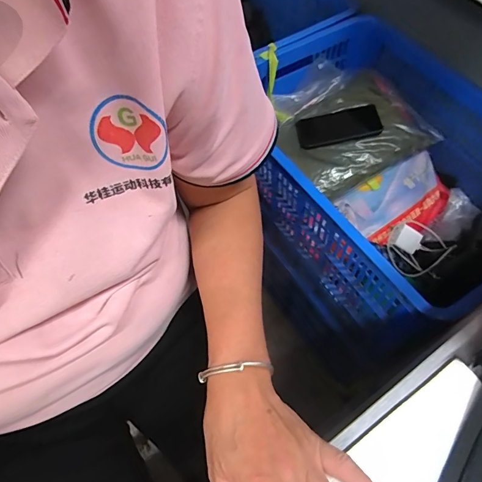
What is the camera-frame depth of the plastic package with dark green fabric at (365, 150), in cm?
80.3
